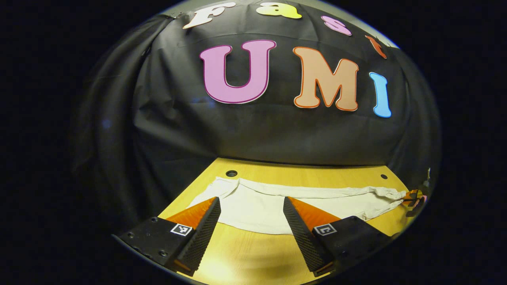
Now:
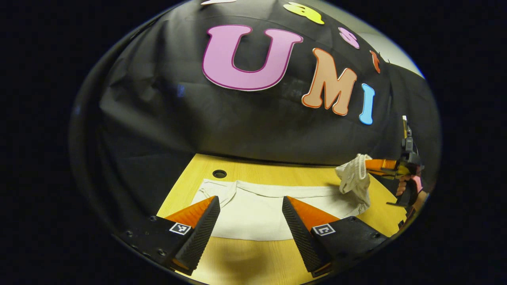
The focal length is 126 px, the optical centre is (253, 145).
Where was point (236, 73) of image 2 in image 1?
[230, 89]
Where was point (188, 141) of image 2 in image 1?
[209, 148]
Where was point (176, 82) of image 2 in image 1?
[189, 103]
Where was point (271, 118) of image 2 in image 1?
[271, 123]
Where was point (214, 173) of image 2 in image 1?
[227, 173]
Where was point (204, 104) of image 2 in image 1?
[214, 118]
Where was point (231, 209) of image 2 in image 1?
[229, 202]
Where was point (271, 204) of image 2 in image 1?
[265, 201]
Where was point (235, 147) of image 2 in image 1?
[246, 151]
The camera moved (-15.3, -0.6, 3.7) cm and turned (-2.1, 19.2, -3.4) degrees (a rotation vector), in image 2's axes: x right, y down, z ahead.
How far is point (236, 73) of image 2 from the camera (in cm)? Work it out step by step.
Match in image 1: (230, 89)
Lens distortion: too large to triangulate
Estimated depth ≈ 34.0 cm
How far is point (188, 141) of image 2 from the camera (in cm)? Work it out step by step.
Match in image 1: (209, 148)
Lens distortion: too large to triangulate
Estimated depth ≈ 48.1 cm
